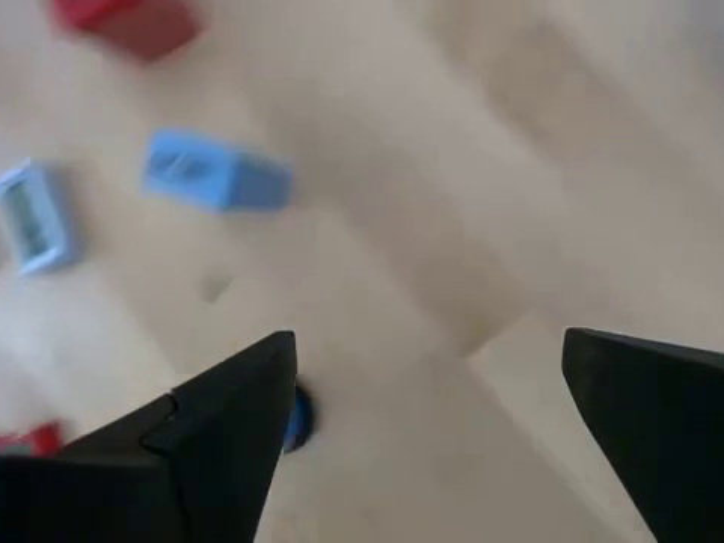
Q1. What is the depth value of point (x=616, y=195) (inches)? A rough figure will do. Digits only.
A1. 9

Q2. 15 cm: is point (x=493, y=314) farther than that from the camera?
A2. Yes.

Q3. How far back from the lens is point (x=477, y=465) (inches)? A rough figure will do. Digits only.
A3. 10

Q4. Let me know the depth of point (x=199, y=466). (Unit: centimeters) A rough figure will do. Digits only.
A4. 7

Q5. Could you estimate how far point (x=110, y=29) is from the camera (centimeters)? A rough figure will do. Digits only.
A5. 25

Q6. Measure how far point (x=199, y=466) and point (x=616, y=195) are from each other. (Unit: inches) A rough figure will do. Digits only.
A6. 8

